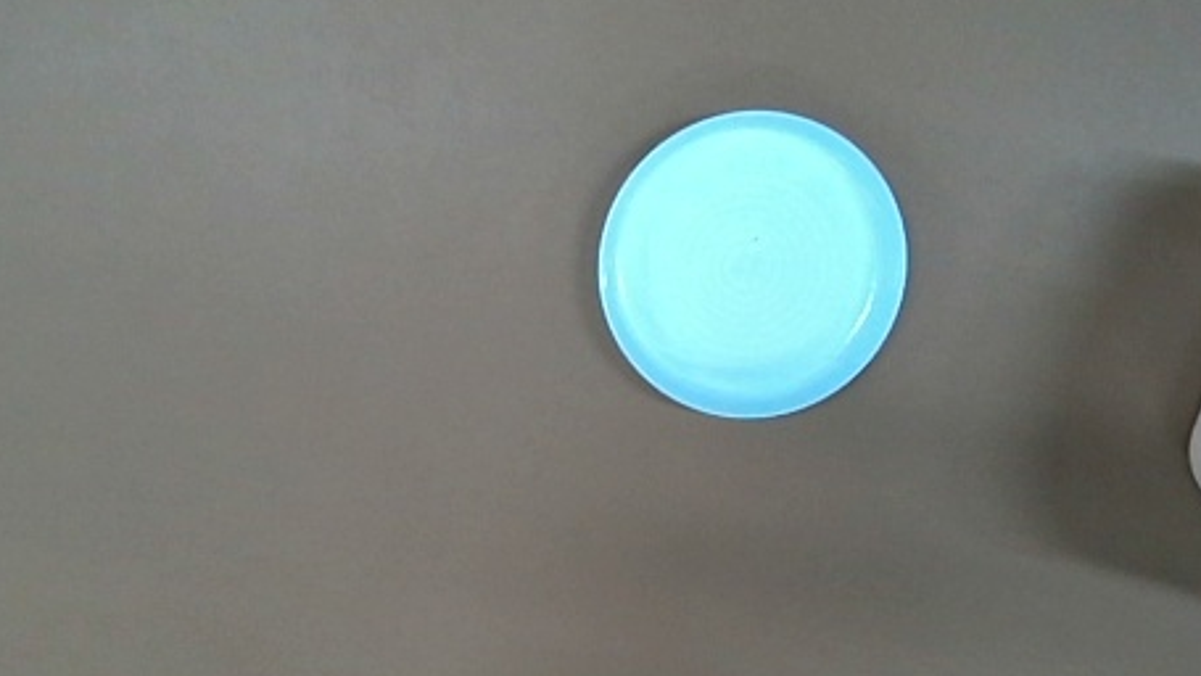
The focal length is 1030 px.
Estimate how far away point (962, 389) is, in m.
0.646
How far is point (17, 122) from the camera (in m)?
0.646
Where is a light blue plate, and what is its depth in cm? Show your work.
Location: (753, 257)
Opposite edges: (600, 264), (906, 264)
Span in pixels = 906 − 600 = 306 px
Physical span ≈ 18.5 cm
Depth = focal length × physical span ÷ span in pixels = 1030 × 18.5 ÷ 306 = 62.3 cm
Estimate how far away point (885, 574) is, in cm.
67.1
